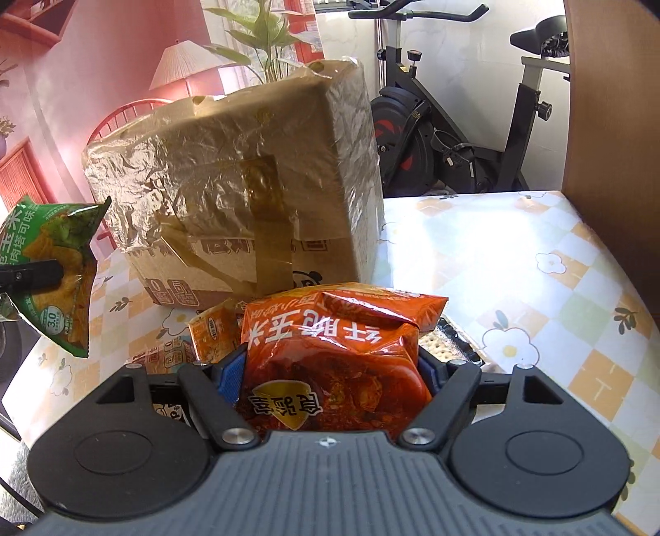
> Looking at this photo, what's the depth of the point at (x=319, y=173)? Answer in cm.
Approximately 20.0cm.
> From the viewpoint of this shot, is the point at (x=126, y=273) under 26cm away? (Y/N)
N.
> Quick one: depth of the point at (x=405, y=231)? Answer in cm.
Approximately 39.4cm.
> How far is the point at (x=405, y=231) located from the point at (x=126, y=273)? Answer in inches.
Approximately 18.8in.
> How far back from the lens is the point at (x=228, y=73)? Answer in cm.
Approximately 78.6cm.
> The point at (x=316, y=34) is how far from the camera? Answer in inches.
Approximately 33.3in.
